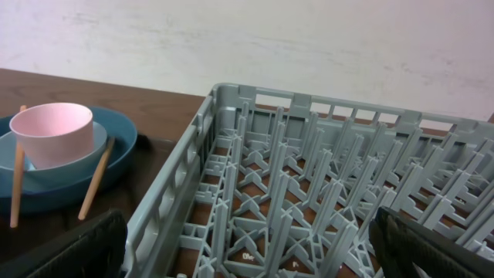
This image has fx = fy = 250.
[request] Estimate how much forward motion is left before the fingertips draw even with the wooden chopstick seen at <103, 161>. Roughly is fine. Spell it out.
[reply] seventeen centimetres
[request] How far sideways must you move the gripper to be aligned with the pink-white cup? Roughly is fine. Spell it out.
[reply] left: twenty-three centimetres
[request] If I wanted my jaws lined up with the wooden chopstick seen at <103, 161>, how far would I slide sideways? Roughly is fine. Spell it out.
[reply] left: sixteen centimetres
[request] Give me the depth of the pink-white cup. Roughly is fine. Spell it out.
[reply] thirty centimetres
